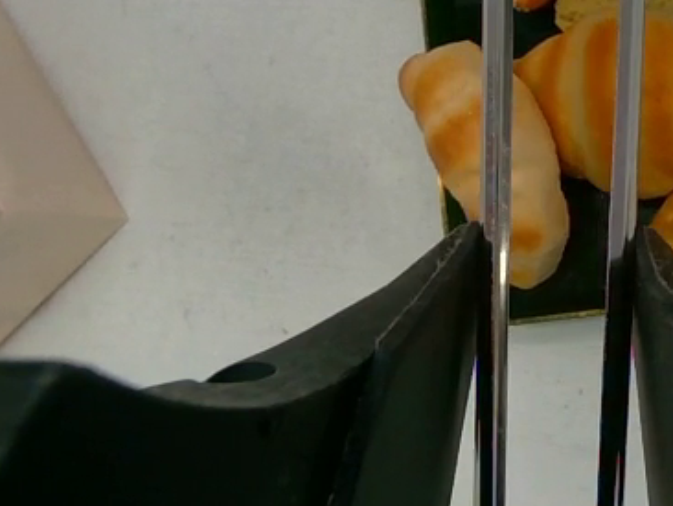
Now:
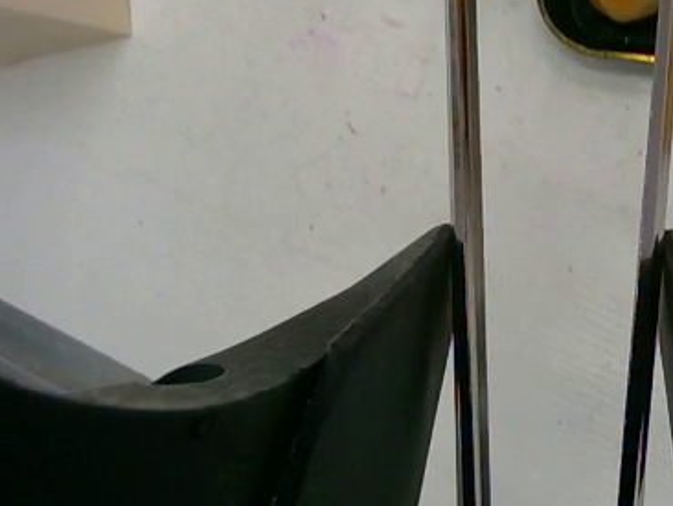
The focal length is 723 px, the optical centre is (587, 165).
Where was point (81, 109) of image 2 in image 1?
hidden
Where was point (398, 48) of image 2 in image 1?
hidden
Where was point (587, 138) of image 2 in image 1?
[532, 389]
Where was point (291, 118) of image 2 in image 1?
hidden
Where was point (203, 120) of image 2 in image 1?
hidden
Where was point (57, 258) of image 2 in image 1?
out of view
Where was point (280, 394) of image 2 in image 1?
on the gripper
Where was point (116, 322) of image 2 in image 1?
out of view
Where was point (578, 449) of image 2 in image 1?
out of view
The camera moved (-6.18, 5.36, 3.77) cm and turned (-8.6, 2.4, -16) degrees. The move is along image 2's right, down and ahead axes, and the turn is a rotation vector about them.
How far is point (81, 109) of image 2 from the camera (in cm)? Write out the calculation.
In image 1: hidden, so can't triangulate
Depth: about 37.5 cm
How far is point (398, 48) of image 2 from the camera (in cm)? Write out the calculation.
In image 1: hidden, so can't triangulate
Depth: about 33.7 cm
